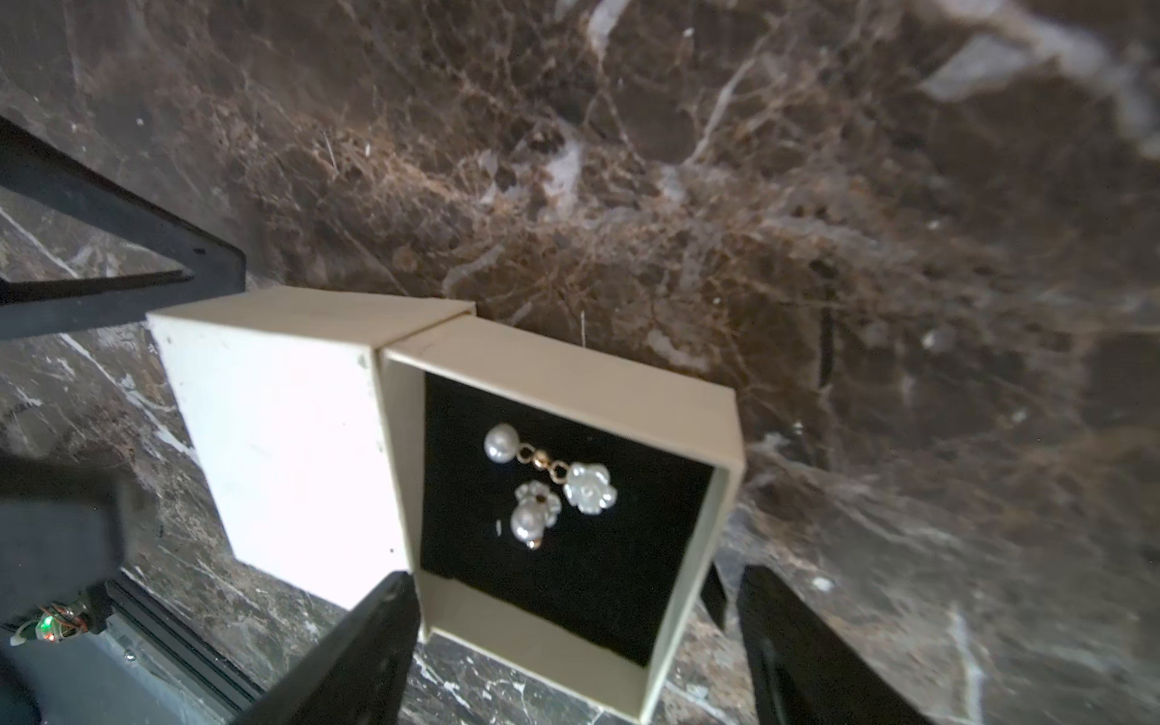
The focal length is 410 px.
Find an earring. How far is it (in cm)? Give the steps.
Position in the image: (586, 479)
Edges: (490, 430), (614, 501)
Size in pixels = sqrt((614 - 490)^2 + (501 - 430)^2) = 143 px
True size ≈ 3.2 cm
Depth = focal length * true size / size in pixels = 410 * 3.2 / 143 = 9.2 cm
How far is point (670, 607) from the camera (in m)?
0.10
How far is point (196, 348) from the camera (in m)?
0.10
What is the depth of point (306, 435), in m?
0.10
